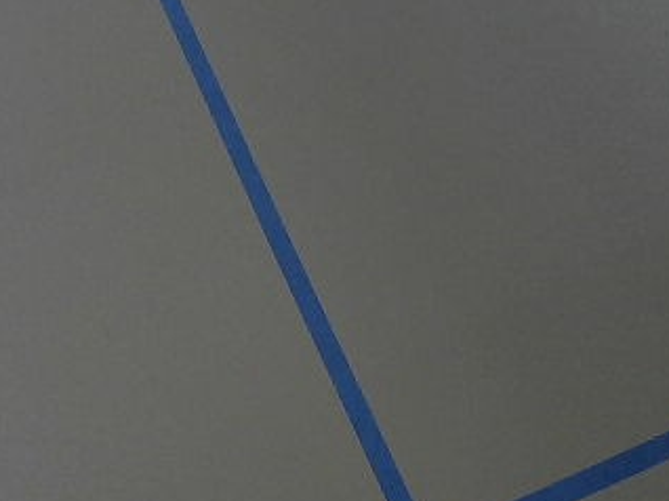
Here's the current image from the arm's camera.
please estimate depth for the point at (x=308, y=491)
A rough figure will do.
Around 414 mm.
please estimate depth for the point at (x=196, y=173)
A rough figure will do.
Around 478 mm.
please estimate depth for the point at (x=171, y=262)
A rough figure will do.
Around 463 mm.
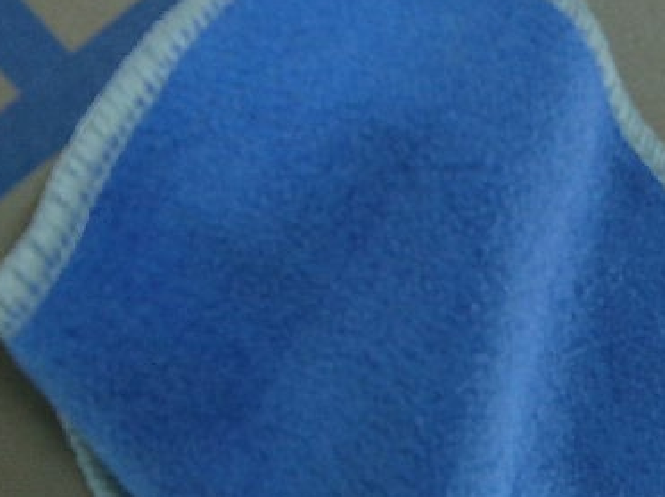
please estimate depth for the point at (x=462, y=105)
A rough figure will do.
Around 137 mm.
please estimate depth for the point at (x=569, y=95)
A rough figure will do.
Around 139 mm.
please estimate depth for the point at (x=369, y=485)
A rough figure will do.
Around 135 mm.
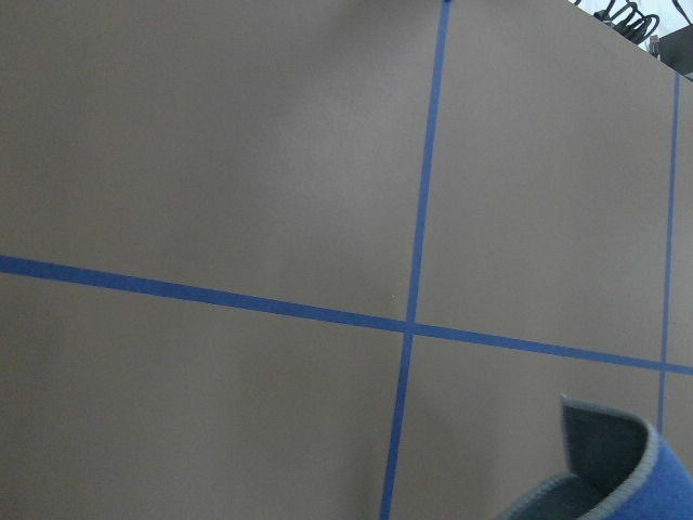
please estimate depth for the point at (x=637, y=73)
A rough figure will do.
Around 638 mm.
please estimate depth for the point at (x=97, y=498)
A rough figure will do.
Around 312 mm.
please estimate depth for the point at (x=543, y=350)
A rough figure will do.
Around 519 mm.
